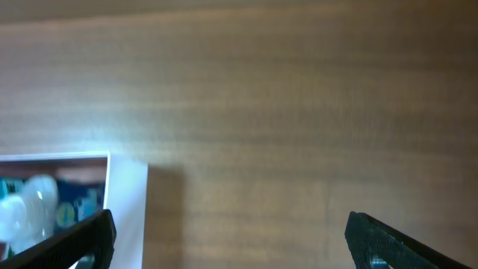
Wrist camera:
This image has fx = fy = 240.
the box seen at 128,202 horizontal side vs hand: left
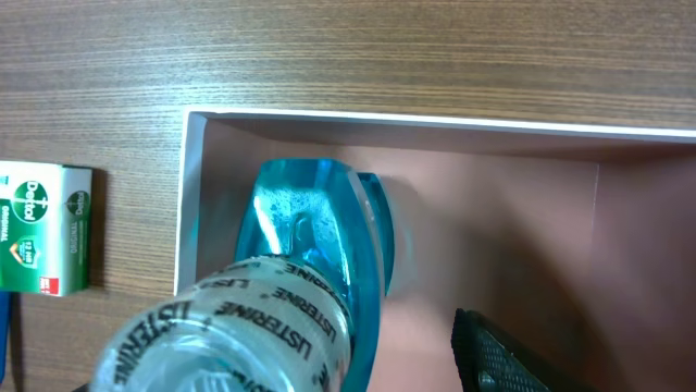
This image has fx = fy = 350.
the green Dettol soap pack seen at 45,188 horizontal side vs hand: left
